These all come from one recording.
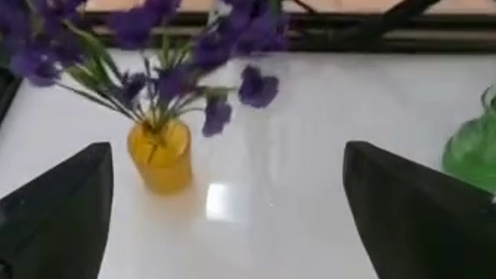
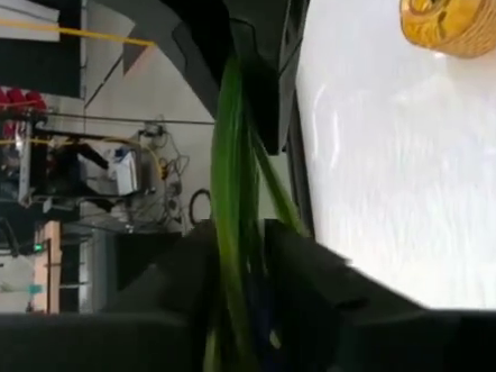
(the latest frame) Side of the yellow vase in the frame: right.
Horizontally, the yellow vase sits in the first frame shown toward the left.
